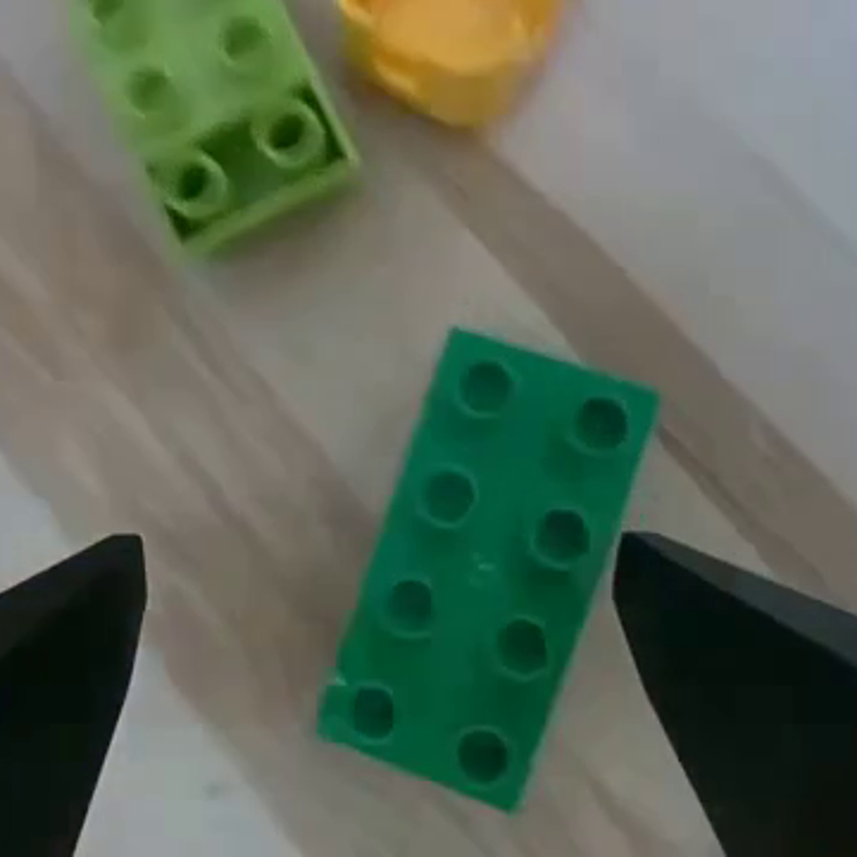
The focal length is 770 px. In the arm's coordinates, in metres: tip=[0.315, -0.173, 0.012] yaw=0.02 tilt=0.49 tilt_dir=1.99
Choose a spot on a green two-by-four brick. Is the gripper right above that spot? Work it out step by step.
Green two-by-four brick: pixel (503, 520)
Spot straight below the gripper: (393, 569)
Gap right in the picture ≈ 0.015 m
Gap up in the picture ≈ 0.007 m
Picture right, in the arm's axes = (cos(yaw), sin(yaw)) = (cos(0.02), sin(0.02)) = (1.000, 0.020)
Picture up, in the arm's axes = (-sin(yaw), cos(yaw)) = (-0.020, 1.000)
Move = gap right × picture right + gap up × picture up = 0.015 × (1.000, 0.020) + 0.007 × (-0.020, 1.000) = (0.015, 0.007) m
Target = tip + move = (0.315, -0.173) + (0.015, 0.007) = (0.330, -0.166) m
Length of the move = √(0.015² + 0.007²) = 0.017 m
Lined up (within 0.02 m)? 0.017 < 0.02, so yes
